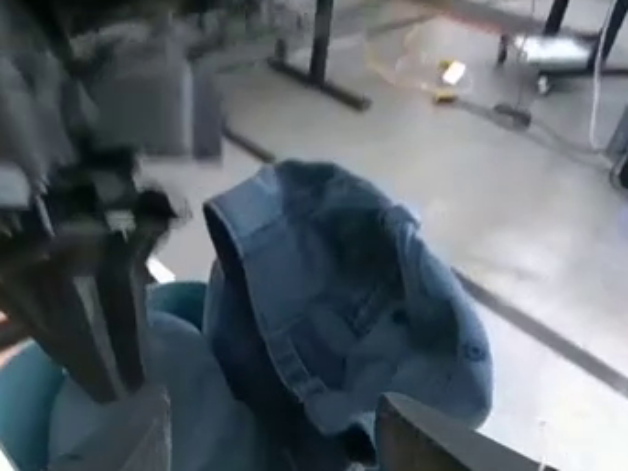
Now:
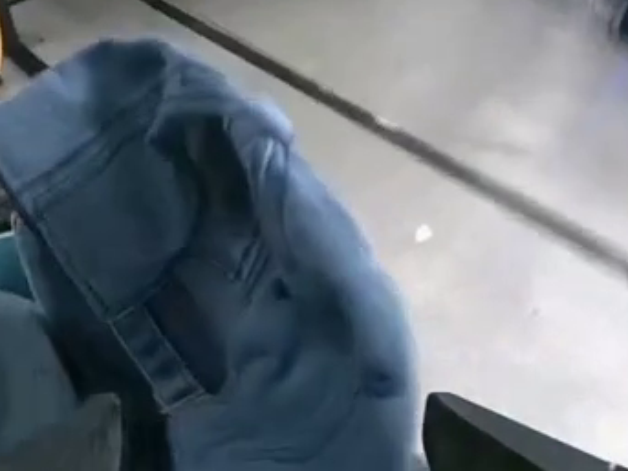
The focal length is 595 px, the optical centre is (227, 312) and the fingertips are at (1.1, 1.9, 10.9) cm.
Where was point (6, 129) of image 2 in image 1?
[233, 204]
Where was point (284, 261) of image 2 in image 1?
[415, 294]
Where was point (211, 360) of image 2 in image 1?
[332, 367]
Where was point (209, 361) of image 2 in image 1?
[330, 369]
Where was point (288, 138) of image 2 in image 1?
[418, 224]
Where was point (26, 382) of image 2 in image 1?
[197, 378]
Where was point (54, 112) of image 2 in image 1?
[259, 198]
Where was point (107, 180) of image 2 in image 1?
[285, 242]
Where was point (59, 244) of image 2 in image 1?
[252, 279]
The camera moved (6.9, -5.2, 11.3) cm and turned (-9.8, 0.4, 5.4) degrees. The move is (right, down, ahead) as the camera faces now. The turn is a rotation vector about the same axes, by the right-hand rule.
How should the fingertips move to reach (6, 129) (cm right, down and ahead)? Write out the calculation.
In image 1: (233, 204)
Lens distortion: small
Corrected for the turn = (233, 204) rotated by (9.8, -0.4, -5.4) degrees = (213, 95)
Disparity in x = 213 - 6 = 207 px
Pixels from centre = 213 - 227 = -14 px
Depth = (focal length × move right - pixels from centre × move ahead) / disparity = (595 × 6.9 - (-14) × 11.3) / 207 = (4105.5 - (-158.2)) / 207 = 4263.7 / 207 = 20.6 cm
Right of the camera = (x - centre x) × depth / focal length = (6 - 227) × 20.6 / 595 = -7.7 cm
Down from the camera = (y - centre y) × depth / focal length = (129 - 312) × 20.6 / 595 = -6.3 cm
Offset = (right, down, depth) - fingertips = (-7.7, -6.3, 20.6) - (1.1, 1.9, 10.9) = (-8.8, -8.2, 9.7) cm
Would closing now pinch that exact spot? no
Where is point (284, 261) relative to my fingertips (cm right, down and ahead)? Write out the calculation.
In image 1: (415, 294)
Lens distortion: small
Corrected for the turn = (415, 294) rotated by (9.8, -0.4, -5.4) degrees = (407, 173)
Disparity in x = 407 - 284 = 123 px
Pixels from centre = 407 - 227 = 180 px
Depth = (focal length × move right - pixels from centre × move ahead) / disparity = (595 × 6.9 - 180 × 11.3) / 123 = (4105.5 - 2034) / 123 = 2071.5 / 123 = 16.8 cm
Right of the camera = (x - centre x) × depth / focal length = (284 - 227) × 16.8 / 595 = 1.6 cm
Down from the camera = (y - centre y) × depth / focal length = (261 - 312) × 16.8 / 595 = -1.4 cm
Offset = (right, down, depth) - fingertips = (1.6, -1.4, 16.8) - (1.1, 1.9, 10.9) = (0.5, -3.3, 5.9) cm
Would closing now pinch that exact spot? no
